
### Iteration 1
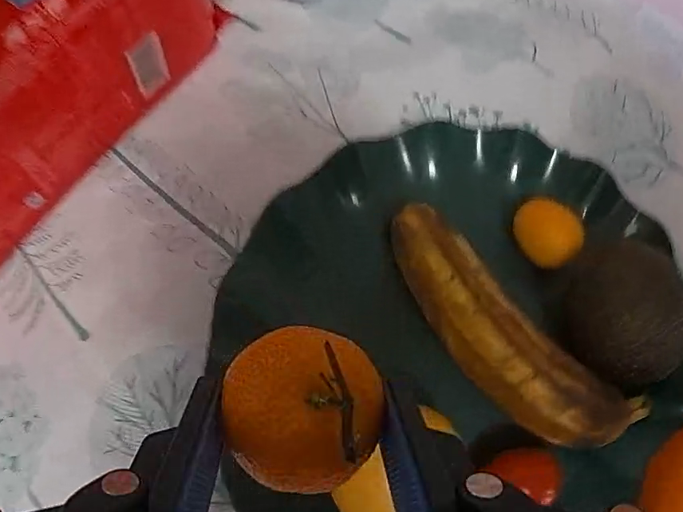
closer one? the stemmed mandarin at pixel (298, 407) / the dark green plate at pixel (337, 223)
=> The stemmed mandarin.

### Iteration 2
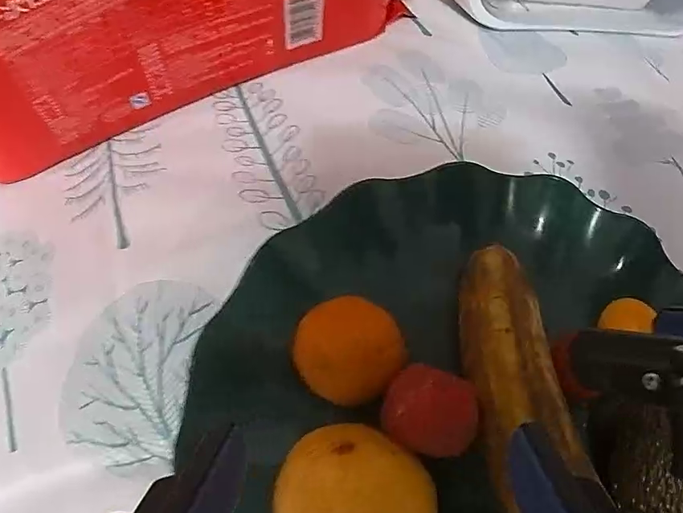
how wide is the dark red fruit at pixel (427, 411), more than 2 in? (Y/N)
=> N.
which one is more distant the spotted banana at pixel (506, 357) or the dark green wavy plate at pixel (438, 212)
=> The dark green wavy plate.
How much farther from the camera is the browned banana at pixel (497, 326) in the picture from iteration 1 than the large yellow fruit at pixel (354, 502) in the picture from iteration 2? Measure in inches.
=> 1.6 in.
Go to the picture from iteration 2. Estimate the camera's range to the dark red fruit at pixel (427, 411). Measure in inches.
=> 6.0 in.
